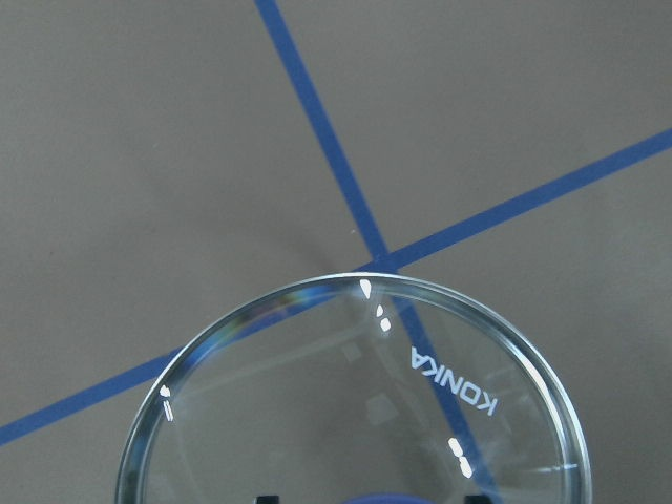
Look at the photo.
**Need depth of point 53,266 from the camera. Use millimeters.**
260

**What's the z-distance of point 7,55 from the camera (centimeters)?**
24.8

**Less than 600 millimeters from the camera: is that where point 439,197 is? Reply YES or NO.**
YES

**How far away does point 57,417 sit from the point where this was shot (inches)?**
10.6

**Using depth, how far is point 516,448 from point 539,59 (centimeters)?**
19.4

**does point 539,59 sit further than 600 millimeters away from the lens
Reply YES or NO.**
NO

